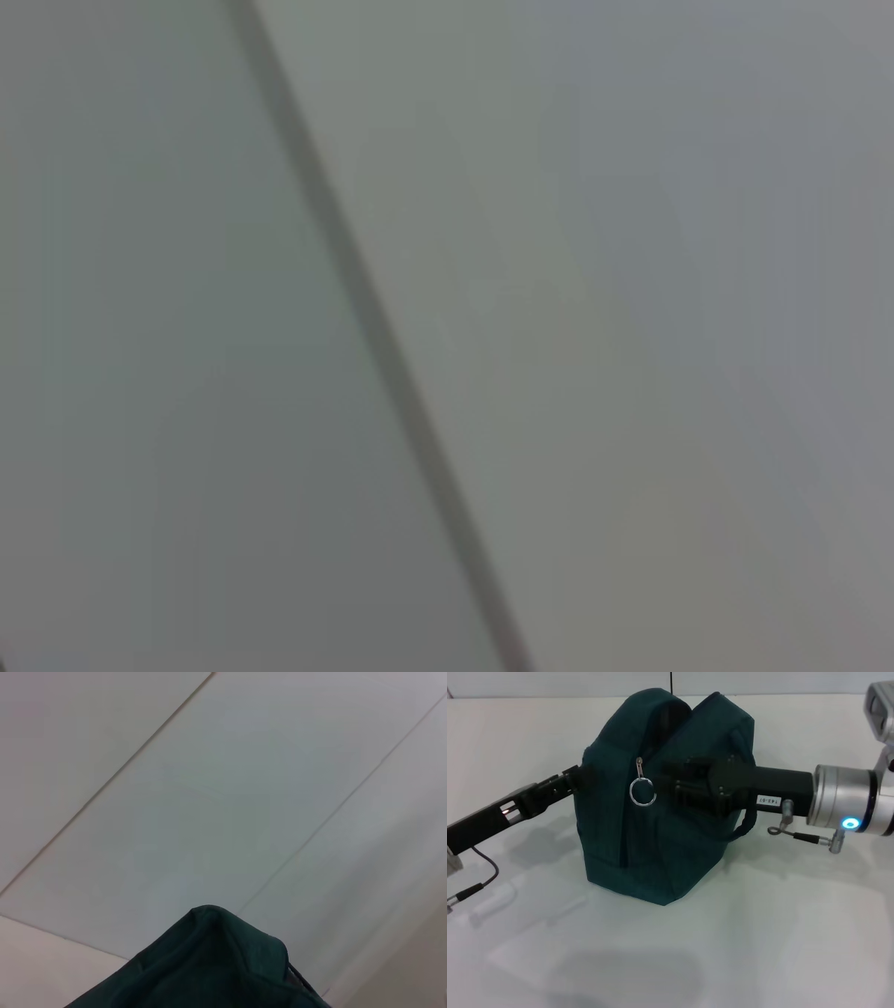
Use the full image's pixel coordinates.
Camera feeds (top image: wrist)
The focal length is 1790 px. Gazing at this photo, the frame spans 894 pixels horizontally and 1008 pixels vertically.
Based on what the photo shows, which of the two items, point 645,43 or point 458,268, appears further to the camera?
point 458,268

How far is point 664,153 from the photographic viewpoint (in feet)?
2.826

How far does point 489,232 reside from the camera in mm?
1113

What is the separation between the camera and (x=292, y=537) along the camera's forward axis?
139.3cm

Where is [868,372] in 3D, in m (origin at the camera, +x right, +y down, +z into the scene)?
(0.179, 0.016, 0.779)

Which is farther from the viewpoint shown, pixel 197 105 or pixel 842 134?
pixel 197 105

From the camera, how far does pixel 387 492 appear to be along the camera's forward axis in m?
1.405

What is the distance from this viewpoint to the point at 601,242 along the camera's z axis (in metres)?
0.966

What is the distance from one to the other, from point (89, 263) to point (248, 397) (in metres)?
0.161

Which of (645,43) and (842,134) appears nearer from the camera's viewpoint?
(842,134)

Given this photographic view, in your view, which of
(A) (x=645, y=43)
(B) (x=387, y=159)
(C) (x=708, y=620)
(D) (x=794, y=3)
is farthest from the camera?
(B) (x=387, y=159)

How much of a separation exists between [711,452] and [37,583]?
2.063ft

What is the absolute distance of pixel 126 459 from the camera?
4.527ft

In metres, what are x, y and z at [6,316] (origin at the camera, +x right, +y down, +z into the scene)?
(-0.340, -0.015, 1.373)

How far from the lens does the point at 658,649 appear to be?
1.142 meters

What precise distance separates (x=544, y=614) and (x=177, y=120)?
0.474 meters

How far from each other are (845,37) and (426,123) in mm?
474

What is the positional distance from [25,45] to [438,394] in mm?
421

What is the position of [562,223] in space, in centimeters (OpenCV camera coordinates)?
(6.4, -6.2, 100.7)

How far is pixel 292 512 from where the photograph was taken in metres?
1.394

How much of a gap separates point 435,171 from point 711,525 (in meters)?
0.309

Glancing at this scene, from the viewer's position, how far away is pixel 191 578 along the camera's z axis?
1.382m

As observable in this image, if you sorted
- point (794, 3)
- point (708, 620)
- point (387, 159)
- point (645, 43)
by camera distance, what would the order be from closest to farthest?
1. point (794, 3)
2. point (645, 43)
3. point (708, 620)
4. point (387, 159)
